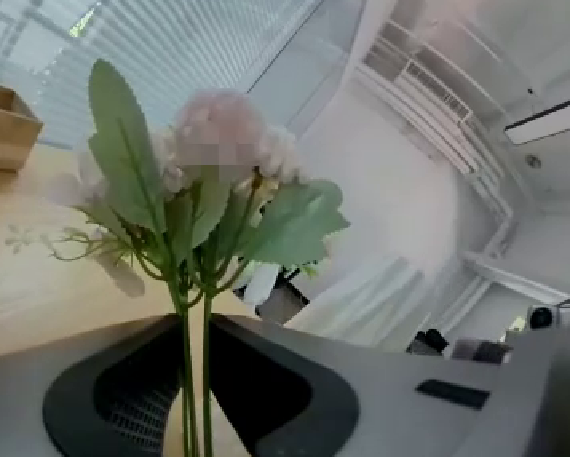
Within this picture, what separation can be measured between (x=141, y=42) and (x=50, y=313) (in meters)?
0.531

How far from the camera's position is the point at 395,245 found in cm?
352.1

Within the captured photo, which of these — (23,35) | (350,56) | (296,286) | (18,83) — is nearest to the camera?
(23,35)

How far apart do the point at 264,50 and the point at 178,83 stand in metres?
0.467

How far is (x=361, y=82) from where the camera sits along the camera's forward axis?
3246 mm

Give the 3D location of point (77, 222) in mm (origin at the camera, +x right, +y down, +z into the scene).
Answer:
(-269, -1, 239)

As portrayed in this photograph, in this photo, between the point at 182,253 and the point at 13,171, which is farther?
the point at 13,171

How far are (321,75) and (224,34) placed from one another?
151.2cm

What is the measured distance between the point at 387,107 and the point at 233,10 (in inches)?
136.72

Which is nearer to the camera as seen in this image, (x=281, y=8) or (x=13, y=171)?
(x=13, y=171)

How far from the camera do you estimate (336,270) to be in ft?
11.524

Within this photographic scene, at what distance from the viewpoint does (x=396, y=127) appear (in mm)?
3408

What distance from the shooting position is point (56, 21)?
172 mm

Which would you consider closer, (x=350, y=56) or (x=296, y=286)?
(x=350, y=56)

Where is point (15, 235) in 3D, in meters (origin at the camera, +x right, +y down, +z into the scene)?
(-0.258, 0.017, 0.139)

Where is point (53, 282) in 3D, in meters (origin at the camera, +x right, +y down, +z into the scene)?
(-0.209, 0.060, 0.155)

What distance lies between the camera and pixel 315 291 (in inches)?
138.87

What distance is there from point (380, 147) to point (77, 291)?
148.77 inches

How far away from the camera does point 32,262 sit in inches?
5.69

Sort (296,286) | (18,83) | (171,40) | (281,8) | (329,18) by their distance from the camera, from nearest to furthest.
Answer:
(18,83) < (171,40) < (281,8) < (329,18) < (296,286)

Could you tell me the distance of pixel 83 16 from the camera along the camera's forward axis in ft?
0.680

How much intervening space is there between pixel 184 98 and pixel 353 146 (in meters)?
3.111

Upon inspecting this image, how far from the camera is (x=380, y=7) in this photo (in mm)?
1895
